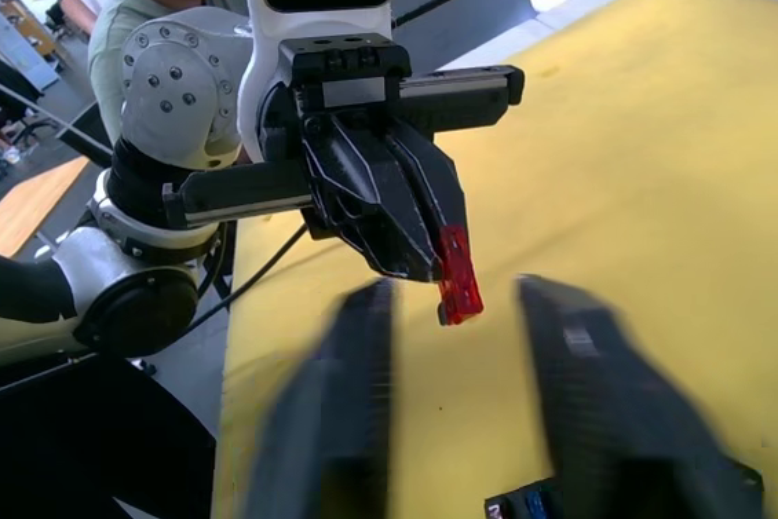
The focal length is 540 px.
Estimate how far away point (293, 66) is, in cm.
15.3
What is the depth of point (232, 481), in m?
0.325
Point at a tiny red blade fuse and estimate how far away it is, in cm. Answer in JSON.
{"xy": [459, 289], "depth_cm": 9.8}
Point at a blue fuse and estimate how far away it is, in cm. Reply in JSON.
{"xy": [536, 514], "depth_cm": 20.1}
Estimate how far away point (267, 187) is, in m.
0.164
